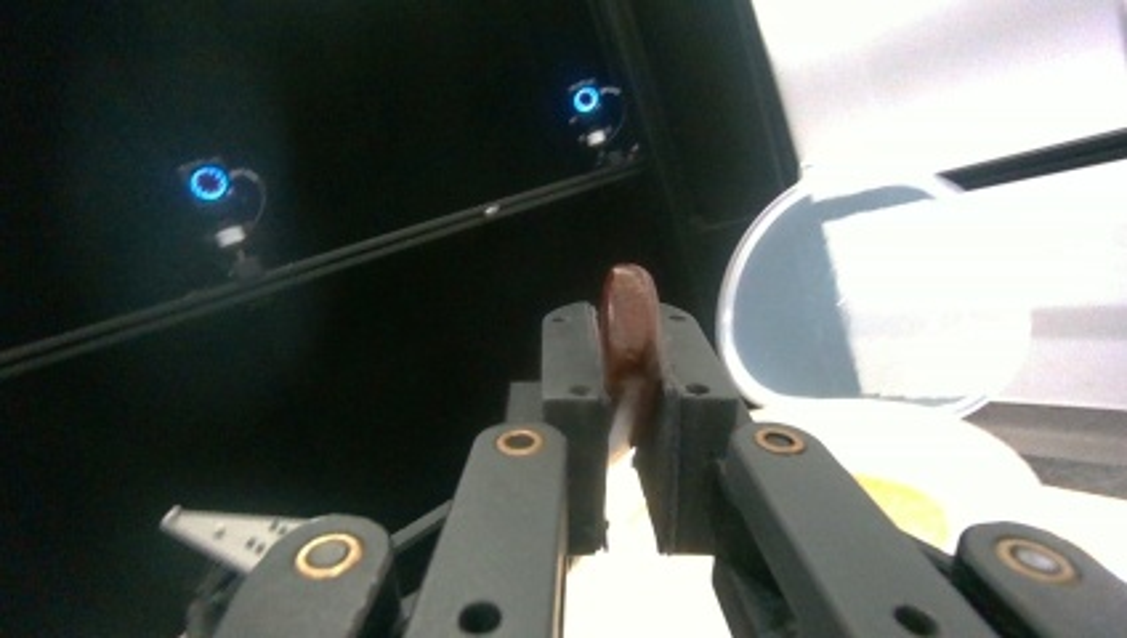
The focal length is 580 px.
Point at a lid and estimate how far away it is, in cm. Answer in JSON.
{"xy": [867, 315], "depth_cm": 29.1}
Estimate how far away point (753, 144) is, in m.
1.397
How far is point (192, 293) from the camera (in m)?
1.033
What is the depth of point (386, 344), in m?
1.231
